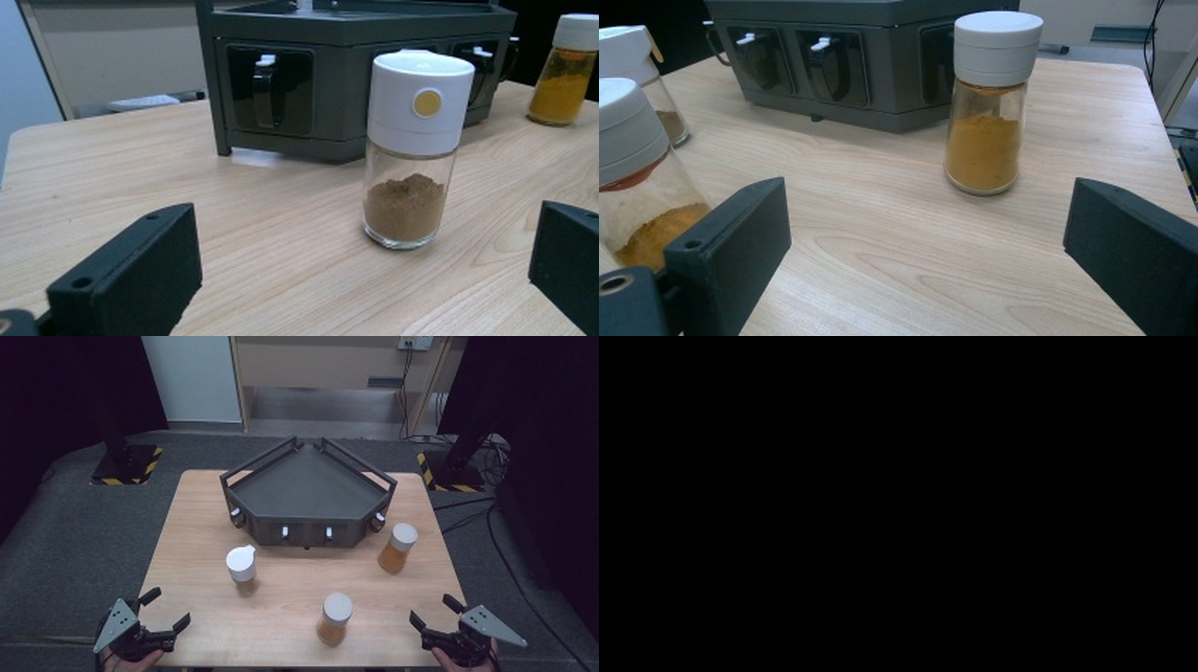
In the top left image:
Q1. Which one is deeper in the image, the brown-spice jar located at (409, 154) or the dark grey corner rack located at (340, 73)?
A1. the dark grey corner rack

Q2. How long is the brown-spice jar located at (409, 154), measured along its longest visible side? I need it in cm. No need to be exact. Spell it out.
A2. fourteen centimetres

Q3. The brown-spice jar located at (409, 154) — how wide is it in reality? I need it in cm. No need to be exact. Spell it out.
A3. six centimetres

